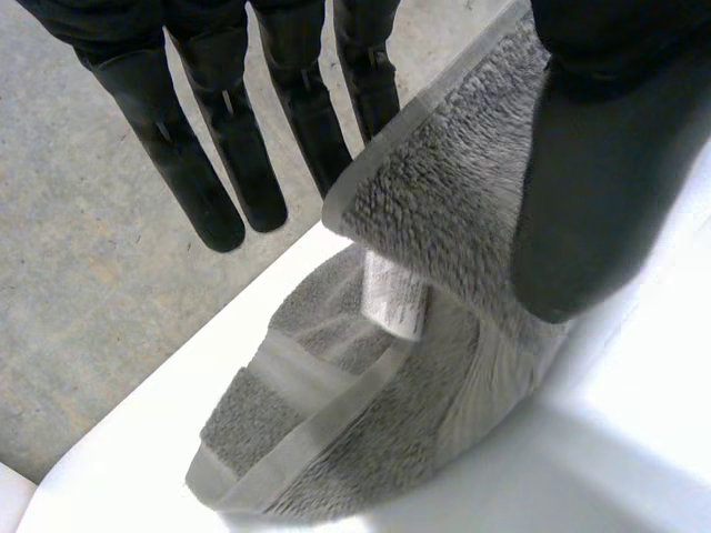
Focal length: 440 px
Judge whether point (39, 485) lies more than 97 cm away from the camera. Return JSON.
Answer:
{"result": false}
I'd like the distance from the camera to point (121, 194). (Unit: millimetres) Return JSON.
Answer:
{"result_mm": 580}
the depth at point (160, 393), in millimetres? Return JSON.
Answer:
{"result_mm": 541}
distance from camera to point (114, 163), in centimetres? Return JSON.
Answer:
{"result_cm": 57.2}
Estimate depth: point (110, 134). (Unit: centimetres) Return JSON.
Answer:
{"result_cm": 56.6}
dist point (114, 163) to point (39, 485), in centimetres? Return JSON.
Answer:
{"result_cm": 42.9}
